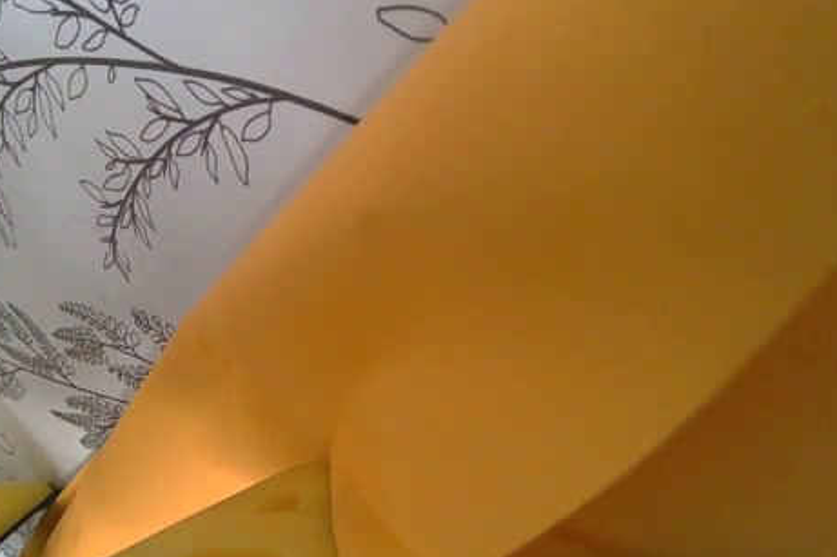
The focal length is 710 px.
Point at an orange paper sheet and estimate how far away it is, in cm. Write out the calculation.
Pixel: (623, 169)
Opposite edges: (372, 116), (700, 411)
Size in pixels = sqrt((700 - 372)^2 + (411 - 116)^2) = 441 px
Actual size ≈ 3.9 cm
Depth = focal length * actual size / size in pixels = 710 * 3.9 / 441 = 6.3 cm
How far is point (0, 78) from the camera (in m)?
0.099
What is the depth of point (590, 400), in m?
0.065
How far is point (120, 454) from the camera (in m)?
0.113
